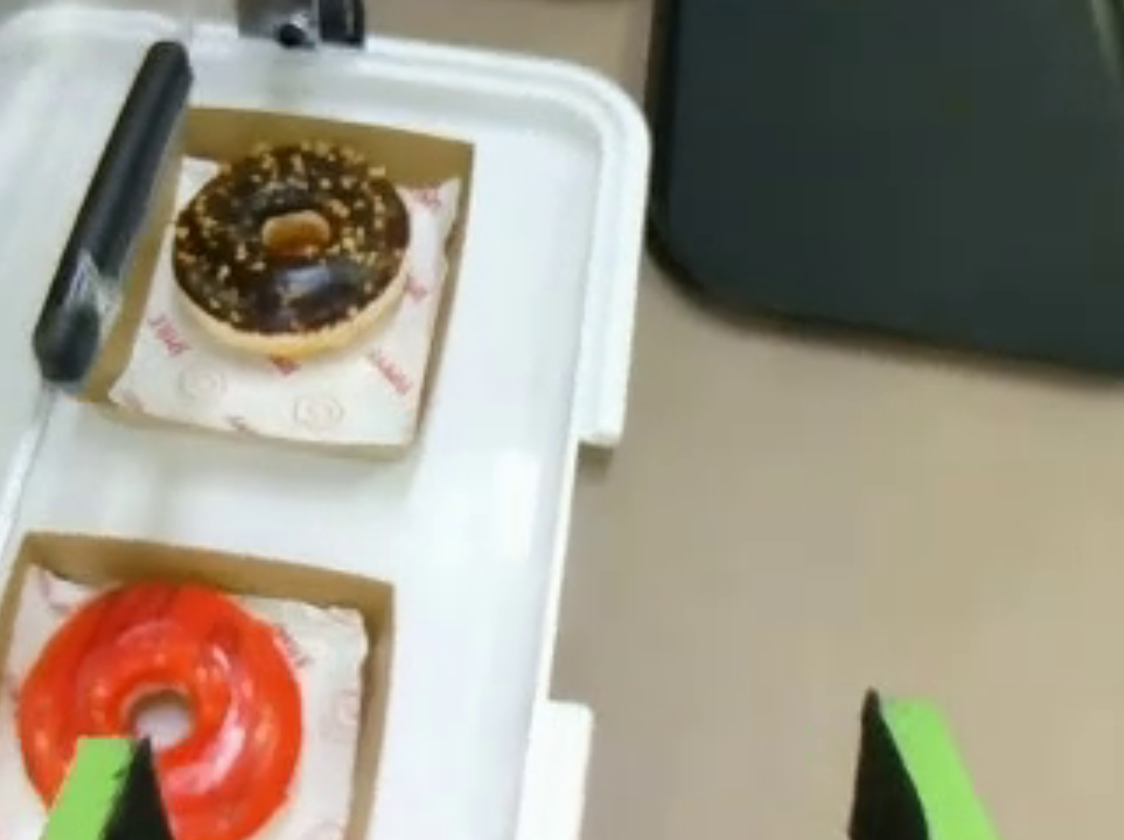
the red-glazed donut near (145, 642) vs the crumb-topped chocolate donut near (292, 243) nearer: the red-glazed donut
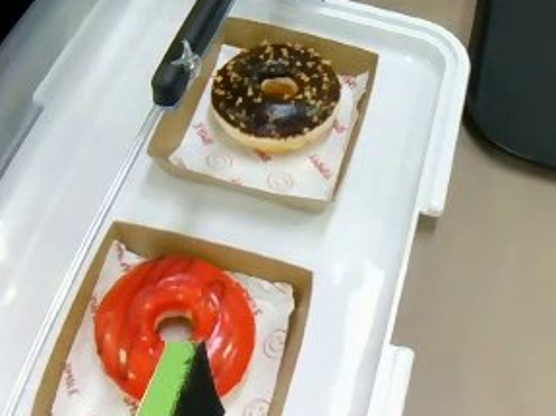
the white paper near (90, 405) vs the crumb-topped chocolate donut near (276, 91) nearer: the white paper
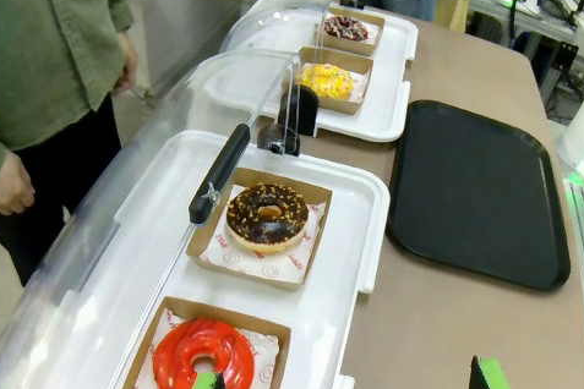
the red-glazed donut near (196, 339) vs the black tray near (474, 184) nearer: the red-glazed donut
